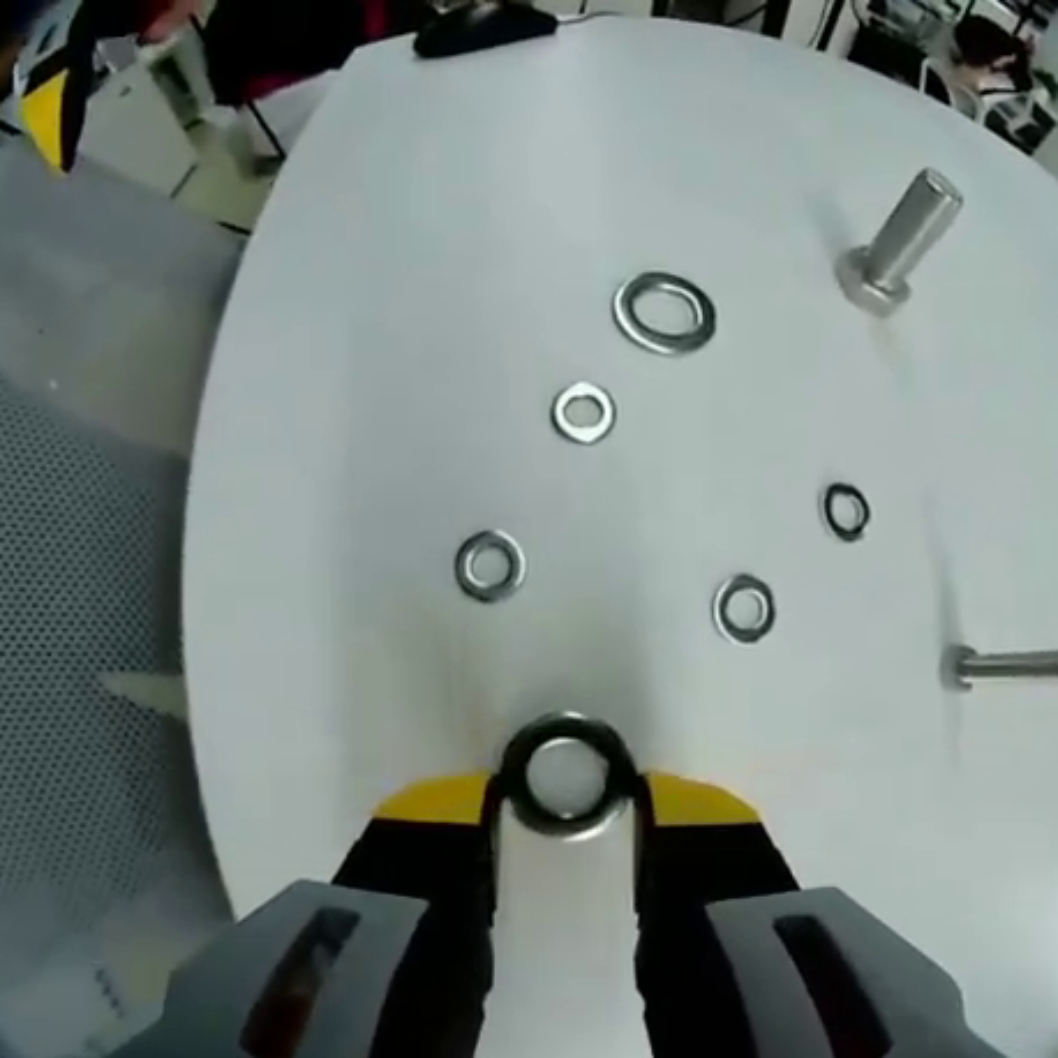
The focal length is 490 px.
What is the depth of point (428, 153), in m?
0.166
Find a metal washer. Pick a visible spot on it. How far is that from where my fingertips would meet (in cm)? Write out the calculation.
Where the fingertips would meet: pixel (562, 789), depth ≈ 12.5 cm
Metal washer: pixel (488, 541), depth ≈ 13.2 cm
Ahead = object depth − fingertip depth = 13.2 − 12.5 = 0.7 cm
Right of the fingertips ≈ -2.0 cm
Down from the fingertips ≈ -6.8 cm
Straight-line distance = √(ahead² + right² + down²) = √(0.7² + (-2.0)² + (-6.8)²) = 7.1 cm
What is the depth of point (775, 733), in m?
0.120
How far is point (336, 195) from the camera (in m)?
0.163
